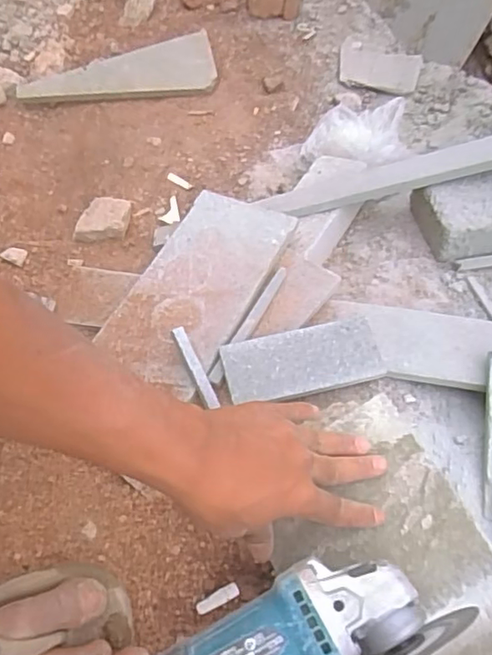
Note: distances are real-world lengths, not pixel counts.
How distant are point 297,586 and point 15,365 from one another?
0.226 meters

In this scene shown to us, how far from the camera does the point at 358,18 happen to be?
0.958 m

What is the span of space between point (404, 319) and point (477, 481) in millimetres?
168

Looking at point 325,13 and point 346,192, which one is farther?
point 325,13

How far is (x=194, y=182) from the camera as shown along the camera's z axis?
792 millimetres

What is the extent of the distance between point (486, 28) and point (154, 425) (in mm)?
1563

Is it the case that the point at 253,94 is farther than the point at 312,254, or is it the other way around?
the point at 253,94

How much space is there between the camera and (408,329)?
0.599 metres

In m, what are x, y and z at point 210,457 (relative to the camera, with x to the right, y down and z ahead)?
(-0.023, 0.083, 0.373)

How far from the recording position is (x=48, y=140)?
0.806 metres

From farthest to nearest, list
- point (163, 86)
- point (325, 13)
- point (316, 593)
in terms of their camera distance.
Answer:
point (325, 13)
point (163, 86)
point (316, 593)

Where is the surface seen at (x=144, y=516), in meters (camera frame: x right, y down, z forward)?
(-0.090, 0.167, 0.517)

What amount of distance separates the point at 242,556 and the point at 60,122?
0.649 metres

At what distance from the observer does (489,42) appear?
151.6 centimetres

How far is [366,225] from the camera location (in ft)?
2.382

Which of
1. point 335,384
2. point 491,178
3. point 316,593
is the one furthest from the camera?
point 491,178

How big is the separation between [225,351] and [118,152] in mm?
394

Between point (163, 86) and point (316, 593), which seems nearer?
point (316, 593)

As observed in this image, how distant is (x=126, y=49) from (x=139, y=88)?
102mm

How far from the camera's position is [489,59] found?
154.7 cm

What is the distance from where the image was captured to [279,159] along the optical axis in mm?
805

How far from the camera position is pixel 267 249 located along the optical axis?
636mm

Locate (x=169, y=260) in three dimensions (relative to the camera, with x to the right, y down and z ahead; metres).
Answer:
(-0.085, -0.075, 0.643)
